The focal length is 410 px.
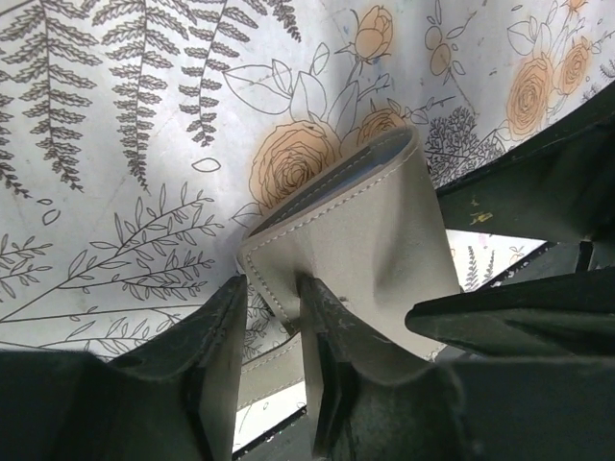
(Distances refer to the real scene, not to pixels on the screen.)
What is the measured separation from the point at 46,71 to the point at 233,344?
0.080 metres

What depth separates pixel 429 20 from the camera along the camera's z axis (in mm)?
162

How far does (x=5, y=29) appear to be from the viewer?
8.8cm

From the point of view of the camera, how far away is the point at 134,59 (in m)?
0.105

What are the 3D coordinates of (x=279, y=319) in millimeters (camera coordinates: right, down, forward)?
(-11, 33, 154)

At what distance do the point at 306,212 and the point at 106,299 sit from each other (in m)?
0.068

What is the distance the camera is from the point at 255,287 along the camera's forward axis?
0.473 feet

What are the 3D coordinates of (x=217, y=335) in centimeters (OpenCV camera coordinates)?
(-1.9, 2.3, 8.7)

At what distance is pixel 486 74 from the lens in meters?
0.194

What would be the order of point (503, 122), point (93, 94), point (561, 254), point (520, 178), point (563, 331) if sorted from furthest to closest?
1. point (561, 254)
2. point (503, 122)
3. point (520, 178)
4. point (563, 331)
5. point (93, 94)

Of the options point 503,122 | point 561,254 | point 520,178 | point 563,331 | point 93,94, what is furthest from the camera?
point 561,254

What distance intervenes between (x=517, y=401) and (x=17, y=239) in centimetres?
11.6

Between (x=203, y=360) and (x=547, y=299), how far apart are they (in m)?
0.102

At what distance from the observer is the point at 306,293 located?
12.4 cm

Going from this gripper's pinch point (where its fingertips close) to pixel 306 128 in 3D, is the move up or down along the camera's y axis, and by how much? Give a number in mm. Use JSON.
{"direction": "up", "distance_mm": 56}

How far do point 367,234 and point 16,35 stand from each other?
0.114 m

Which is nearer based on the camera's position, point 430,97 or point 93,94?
point 93,94

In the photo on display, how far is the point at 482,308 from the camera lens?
0.434 feet

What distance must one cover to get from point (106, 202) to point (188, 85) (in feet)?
0.133

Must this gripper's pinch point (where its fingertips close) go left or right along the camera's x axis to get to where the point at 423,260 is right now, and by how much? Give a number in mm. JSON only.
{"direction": "right", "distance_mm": 57}

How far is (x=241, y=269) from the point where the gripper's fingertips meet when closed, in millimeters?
13

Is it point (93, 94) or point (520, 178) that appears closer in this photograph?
point (93, 94)

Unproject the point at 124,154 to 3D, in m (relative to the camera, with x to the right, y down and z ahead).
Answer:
(-0.051, -0.021, 0.112)

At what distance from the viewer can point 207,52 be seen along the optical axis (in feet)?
0.381

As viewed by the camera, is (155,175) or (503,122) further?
(503,122)

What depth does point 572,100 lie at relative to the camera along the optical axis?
0.248 m

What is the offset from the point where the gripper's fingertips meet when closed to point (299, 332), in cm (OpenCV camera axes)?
(0.9, 1.9, 1.2)
